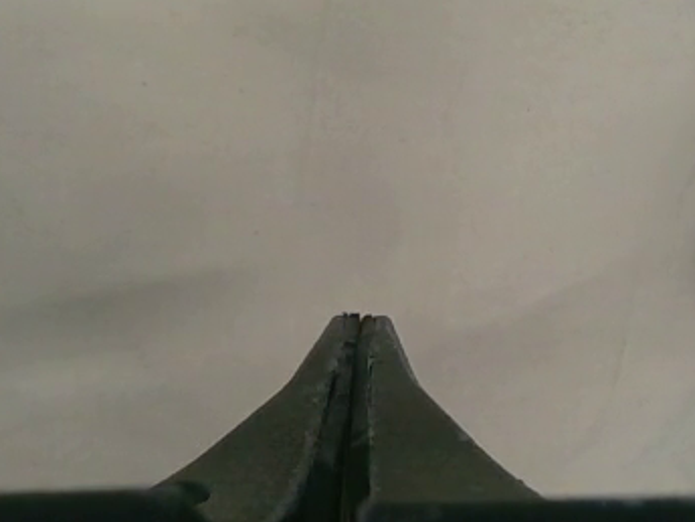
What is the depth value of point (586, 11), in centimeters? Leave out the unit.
21.9

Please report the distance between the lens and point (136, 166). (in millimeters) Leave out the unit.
187

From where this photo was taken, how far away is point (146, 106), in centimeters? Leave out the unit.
18.4

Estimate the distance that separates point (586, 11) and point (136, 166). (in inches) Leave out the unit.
5.2

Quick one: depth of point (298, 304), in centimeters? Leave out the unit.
21.2

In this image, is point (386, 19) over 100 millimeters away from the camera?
Yep.

